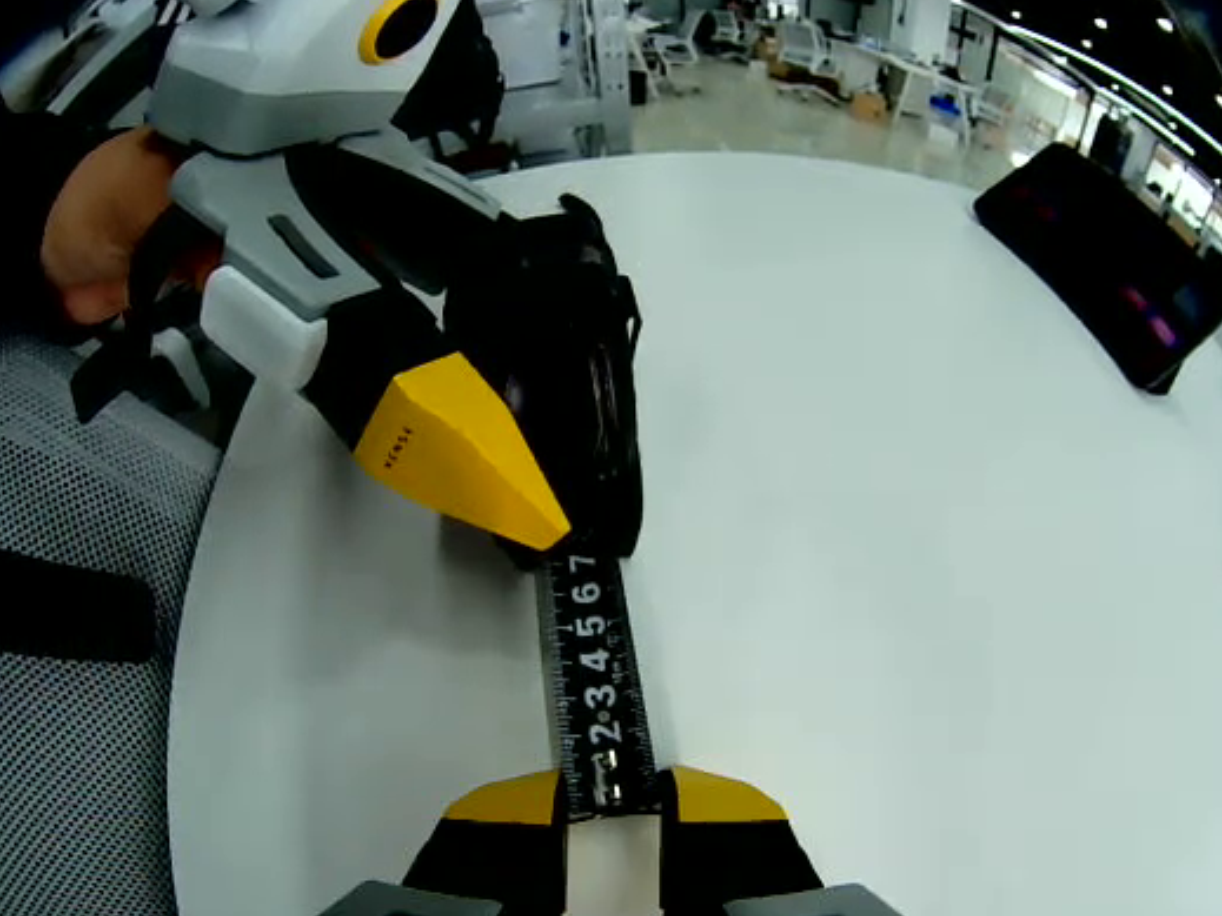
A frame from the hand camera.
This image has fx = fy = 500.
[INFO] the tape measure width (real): 2.2 centimetres
